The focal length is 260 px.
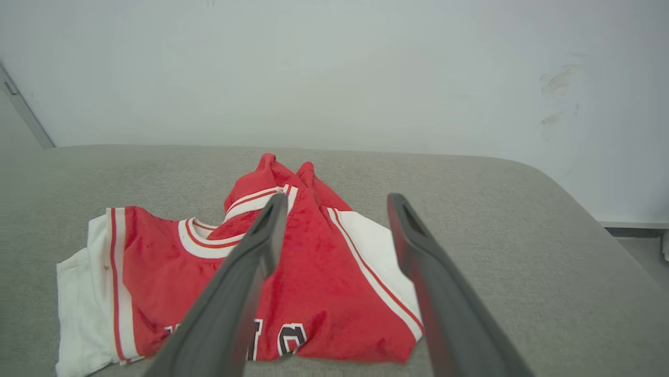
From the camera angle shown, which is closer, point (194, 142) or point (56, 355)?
point (56, 355)

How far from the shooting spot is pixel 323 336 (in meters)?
0.193

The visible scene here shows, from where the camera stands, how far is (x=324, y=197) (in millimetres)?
313

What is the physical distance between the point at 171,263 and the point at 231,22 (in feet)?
1.662

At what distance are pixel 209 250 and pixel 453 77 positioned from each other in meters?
0.571

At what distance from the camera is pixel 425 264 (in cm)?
7.6

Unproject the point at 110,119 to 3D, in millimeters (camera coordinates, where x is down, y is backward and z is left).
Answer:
(-184, -685, 615)

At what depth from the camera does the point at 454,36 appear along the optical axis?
0.507 metres

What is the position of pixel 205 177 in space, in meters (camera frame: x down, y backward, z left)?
(-0.013, -0.400, 0.201)

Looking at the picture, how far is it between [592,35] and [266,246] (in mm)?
748

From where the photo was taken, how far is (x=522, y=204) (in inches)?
14.07

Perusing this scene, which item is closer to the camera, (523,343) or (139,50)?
(523,343)

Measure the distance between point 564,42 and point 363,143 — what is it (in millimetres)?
460

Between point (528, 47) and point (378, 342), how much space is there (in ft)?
2.054

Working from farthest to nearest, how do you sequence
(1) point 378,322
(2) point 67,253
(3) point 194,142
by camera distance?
(3) point 194,142 > (2) point 67,253 > (1) point 378,322

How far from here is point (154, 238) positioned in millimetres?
261

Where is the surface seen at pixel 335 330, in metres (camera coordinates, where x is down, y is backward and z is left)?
(0.111, -0.196, -0.002)

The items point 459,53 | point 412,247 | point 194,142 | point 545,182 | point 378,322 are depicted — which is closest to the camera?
point 412,247

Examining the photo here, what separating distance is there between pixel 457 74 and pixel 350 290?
529 mm

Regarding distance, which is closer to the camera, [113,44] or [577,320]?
[577,320]

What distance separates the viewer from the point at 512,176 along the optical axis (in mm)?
422

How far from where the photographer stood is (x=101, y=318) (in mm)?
222

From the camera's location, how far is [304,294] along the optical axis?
216 mm
